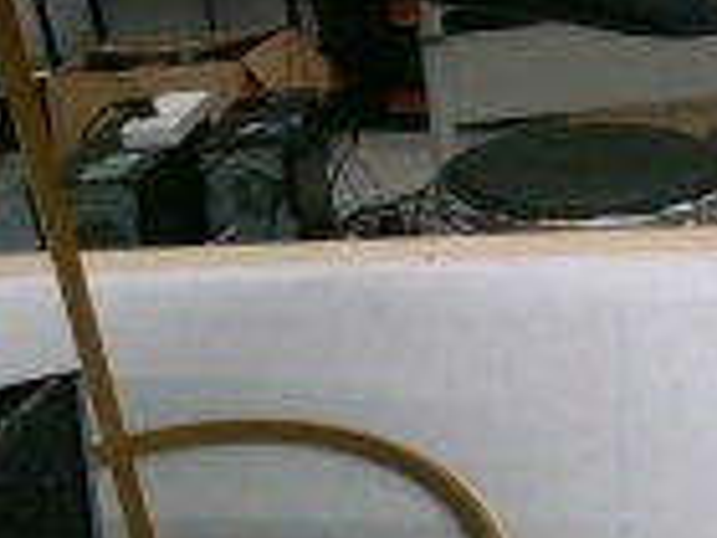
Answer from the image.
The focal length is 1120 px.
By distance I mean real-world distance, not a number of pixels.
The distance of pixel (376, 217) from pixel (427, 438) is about 2.00 m.
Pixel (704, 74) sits 1.90 m from the camera.
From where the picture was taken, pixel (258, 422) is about 0.31 m away.
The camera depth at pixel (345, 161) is 2.69 m.
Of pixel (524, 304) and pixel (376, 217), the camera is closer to pixel (524, 304).
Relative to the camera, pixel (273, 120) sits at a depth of 1.88 m.
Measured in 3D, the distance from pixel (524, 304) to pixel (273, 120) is 1.54 m.
